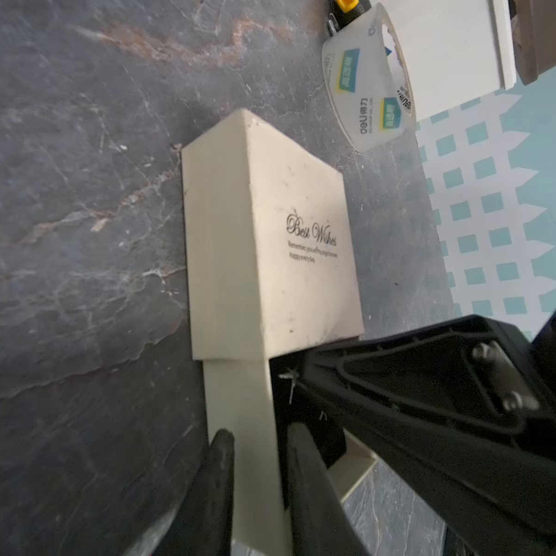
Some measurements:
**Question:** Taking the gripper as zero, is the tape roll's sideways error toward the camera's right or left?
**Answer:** right

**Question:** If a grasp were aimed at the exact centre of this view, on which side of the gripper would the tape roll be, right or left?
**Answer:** right

